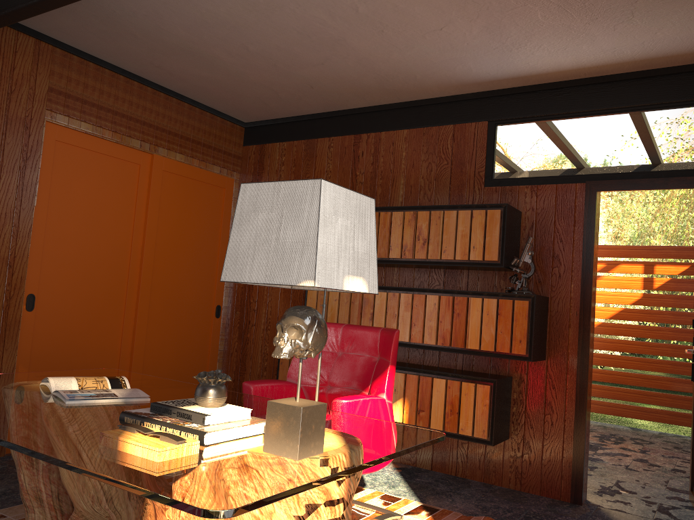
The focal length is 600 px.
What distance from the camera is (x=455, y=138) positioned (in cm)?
419

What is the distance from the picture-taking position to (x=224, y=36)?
3.54 meters

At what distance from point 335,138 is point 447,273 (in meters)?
1.46

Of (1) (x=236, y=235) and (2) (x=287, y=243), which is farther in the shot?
(1) (x=236, y=235)

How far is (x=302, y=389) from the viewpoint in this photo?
3.11 meters

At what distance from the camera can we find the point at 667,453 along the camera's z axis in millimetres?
5165

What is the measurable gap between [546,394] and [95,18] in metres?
3.47

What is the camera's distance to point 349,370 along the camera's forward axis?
320 cm

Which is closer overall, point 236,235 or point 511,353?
point 236,235

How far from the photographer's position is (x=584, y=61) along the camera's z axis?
3.50 metres

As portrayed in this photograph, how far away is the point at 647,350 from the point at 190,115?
5106 mm

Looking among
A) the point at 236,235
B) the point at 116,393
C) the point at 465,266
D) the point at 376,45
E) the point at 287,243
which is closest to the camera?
the point at 287,243

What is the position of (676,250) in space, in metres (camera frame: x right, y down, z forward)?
(3.43, -0.10, 6.26)

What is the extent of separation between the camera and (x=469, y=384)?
11.9ft

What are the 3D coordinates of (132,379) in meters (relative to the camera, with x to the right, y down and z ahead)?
(-1.00, 0.56, 2.79)

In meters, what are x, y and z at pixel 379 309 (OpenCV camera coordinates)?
(0.22, 0.33, 4.00)

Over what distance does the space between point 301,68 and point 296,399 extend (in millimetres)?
2799

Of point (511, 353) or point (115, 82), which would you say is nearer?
point (511, 353)

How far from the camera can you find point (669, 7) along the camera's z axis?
9.32ft

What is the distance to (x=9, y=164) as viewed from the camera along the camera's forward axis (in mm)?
3569

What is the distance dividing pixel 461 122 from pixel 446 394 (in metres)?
1.85

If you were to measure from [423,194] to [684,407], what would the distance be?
3906 mm

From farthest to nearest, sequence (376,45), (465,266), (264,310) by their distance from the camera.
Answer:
(264,310)
(465,266)
(376,45)
